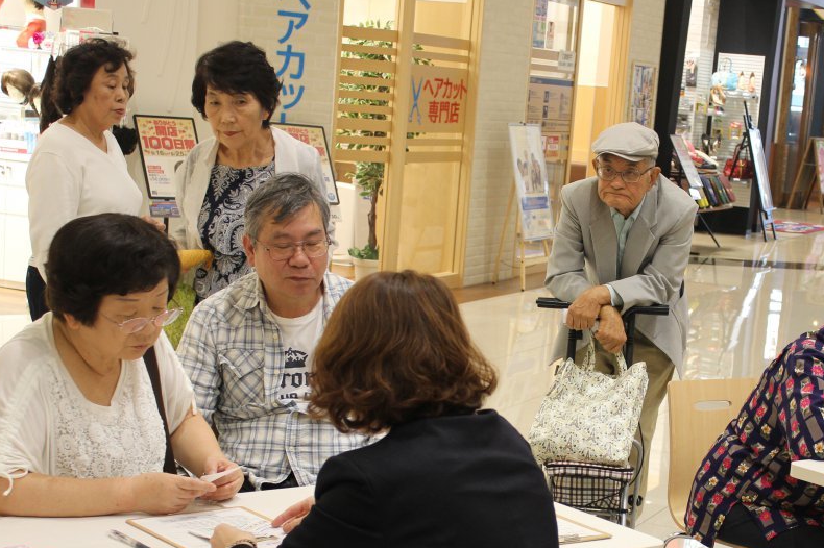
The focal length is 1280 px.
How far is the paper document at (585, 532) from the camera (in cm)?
262.7
